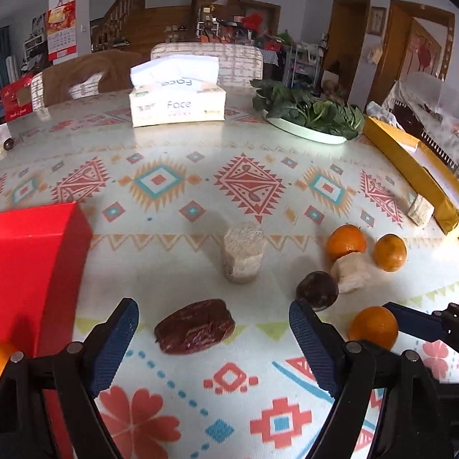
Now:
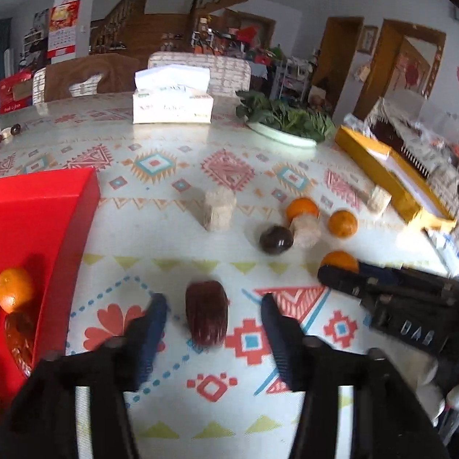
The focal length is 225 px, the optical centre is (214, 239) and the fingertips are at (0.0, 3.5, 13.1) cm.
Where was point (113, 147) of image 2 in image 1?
[109, 160]
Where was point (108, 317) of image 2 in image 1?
[112, 401]
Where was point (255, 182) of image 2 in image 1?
[285, 199]
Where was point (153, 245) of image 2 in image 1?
[160, 306]
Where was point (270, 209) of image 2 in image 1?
[305, 237]
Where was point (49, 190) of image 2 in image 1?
[33, 227]
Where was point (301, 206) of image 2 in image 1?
[346, 239]
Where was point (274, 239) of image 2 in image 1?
[315, 292]
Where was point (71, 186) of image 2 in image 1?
[55, 223]
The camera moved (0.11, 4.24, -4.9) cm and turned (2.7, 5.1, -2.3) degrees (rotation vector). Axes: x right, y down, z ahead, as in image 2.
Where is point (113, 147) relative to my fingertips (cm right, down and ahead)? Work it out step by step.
In image 1: (109, 160)
Lens distortion: too large to triangulate
Depth by eye ≈ 27.9 cm
Right of the camera ≈ -14.5 cm
Down from the camera ≈ -13.2 cm
From the fingertips = (right, down, depth) − fingertips = (-14.5, -13.2, 27.9) − (0.0, 3.5, 13.1) = (-14.5, -16.7, 14.8) cm
Between the fingers? no
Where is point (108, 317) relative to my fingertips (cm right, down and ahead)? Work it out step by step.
In image 1: (112, 401)
Lens distortion: too large to triangulate
Depth by eye ≈ 13.4 cm
Right of the camera ≈ -7.1 cm
Down from the camera ≈ 5.3 cm
From the fingertips = (right, down, depth) − fingertips = (-7.1, 5.3, 13.4) − (0.0, 3.5, 13.1) = (-7.1, 1.8, 0.3) cm
Between the fingers? no
